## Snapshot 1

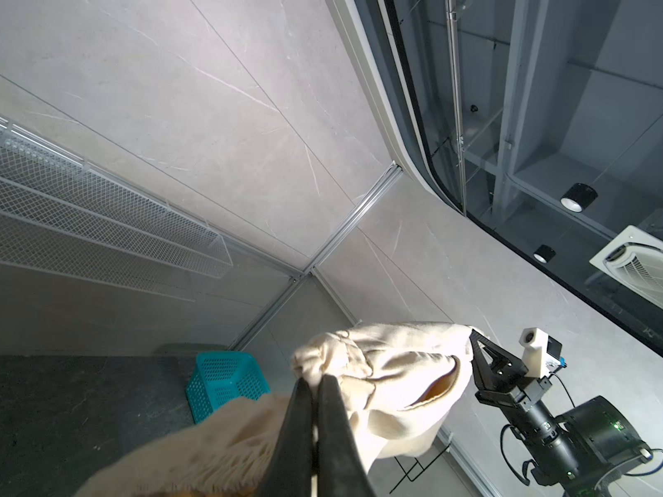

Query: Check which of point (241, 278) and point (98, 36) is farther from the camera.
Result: point (241, 278)
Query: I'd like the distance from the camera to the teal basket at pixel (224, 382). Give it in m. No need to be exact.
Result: 0.89
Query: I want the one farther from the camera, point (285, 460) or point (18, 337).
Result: point (18, 337)
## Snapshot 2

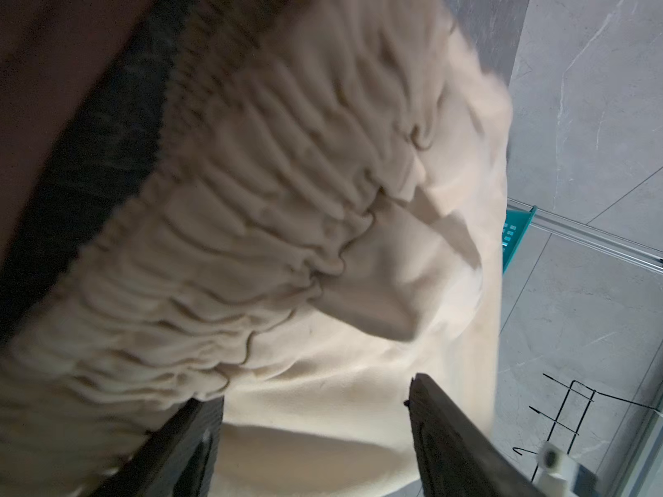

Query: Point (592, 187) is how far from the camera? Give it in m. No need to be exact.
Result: 0.56
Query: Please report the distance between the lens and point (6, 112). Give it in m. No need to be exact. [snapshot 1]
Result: 0.35
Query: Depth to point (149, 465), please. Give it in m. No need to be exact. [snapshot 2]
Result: 0.06
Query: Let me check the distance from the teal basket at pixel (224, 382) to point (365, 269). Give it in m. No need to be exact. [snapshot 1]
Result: 0.57
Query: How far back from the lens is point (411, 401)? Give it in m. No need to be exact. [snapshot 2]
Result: 0.09
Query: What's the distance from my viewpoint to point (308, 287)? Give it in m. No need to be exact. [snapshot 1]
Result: 1.05
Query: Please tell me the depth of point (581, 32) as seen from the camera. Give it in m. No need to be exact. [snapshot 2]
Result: 0.33
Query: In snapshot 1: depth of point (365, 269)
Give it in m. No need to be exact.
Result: 0.95
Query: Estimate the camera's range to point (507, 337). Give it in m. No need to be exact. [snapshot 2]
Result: 0.75
